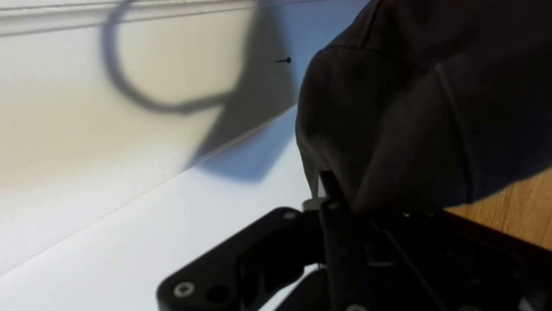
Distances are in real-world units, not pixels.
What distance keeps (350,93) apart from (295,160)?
0.710ft

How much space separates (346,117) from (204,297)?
10.1cm

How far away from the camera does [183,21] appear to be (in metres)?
0.205

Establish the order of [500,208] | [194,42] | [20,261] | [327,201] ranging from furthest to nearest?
[500,208], [194,42], [20,261], [327,201]

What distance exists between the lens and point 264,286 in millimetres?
110

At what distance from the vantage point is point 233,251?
0.100m

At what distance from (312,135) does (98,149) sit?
119mm

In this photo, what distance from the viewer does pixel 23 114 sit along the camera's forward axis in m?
0.146

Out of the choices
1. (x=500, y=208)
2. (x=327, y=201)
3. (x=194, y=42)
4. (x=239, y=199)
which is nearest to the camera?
(x=327, y=201)

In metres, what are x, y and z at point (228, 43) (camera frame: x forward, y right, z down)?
(0.240, -0.038, -0.086)

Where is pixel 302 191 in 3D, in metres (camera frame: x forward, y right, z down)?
(0.389, 0.029, 0.042)

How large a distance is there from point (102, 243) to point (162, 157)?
0.063 meters

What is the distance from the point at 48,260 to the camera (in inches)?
6.61

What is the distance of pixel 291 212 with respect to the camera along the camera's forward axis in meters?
0.121

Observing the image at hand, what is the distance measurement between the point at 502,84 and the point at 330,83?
0.070 m

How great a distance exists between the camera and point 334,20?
37.0 centimetres

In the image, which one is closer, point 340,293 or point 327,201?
point 340,293

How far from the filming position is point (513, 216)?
1.317m

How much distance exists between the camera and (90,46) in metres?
0.163

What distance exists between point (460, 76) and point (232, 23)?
0.585ft

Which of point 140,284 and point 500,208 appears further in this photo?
point 500,208

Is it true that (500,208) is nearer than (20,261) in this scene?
No

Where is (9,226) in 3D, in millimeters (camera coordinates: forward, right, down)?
(151, -128, 33)
